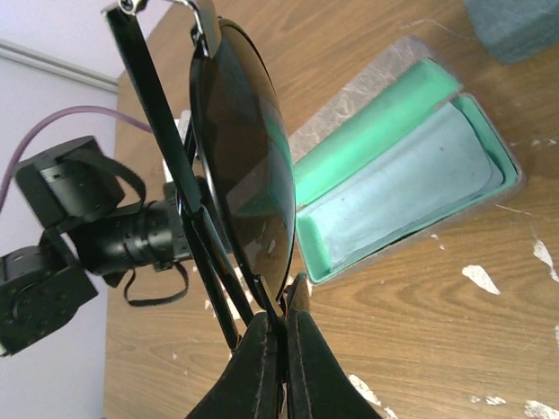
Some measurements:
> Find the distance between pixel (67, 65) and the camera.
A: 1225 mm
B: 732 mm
B: 732 mm
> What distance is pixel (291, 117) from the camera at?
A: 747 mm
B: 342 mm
B: 342 mm
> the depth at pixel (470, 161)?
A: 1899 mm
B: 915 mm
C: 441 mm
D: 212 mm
D: 212 mm
